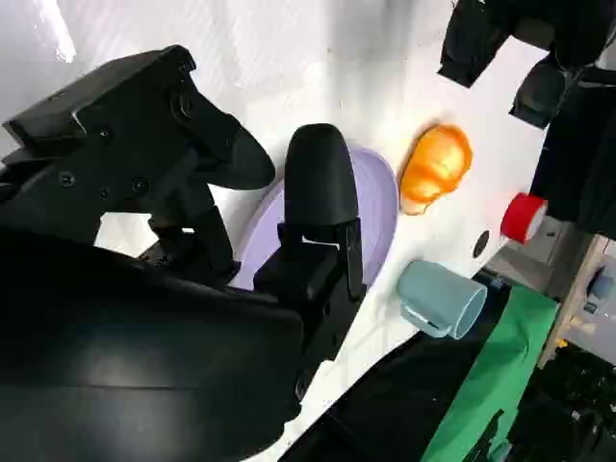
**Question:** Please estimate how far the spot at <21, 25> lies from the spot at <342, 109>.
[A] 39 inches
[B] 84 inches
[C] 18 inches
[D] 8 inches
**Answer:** [D] 8 inches

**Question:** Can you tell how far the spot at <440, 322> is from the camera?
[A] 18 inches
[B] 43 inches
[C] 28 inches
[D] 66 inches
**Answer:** [A] 18 inches

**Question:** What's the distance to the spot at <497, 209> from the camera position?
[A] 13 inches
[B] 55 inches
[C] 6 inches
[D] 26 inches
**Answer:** [D] 26 inches

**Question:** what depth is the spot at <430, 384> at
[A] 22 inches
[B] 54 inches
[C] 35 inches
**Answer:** [C] 35 inches

